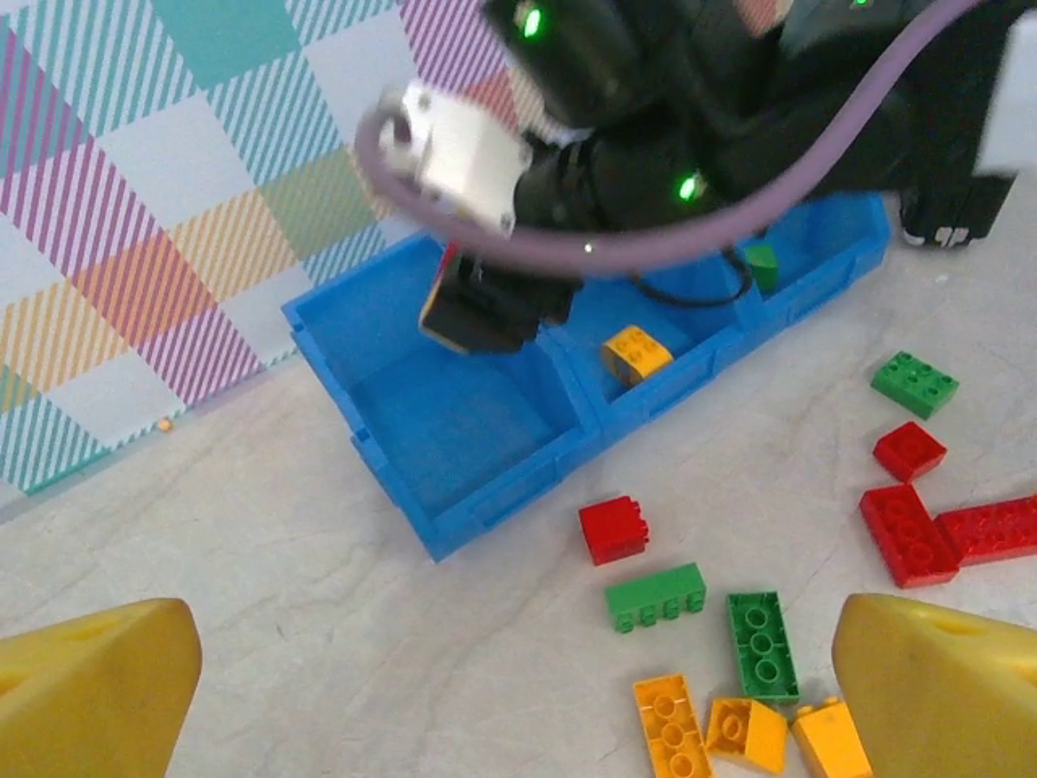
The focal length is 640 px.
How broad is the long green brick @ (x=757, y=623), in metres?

It measures about 0.031 metres.

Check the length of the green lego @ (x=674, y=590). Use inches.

It's about 2.5 inches long.

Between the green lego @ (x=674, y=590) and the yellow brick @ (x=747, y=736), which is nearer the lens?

It looks like the yellow brick is nearer.

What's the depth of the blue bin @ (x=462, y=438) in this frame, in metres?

0.550 metres from the camera.

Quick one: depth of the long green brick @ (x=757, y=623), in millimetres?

Approximately 403 millimetres.

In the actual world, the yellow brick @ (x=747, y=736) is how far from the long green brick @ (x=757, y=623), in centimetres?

It's about 7.2 centimetres.

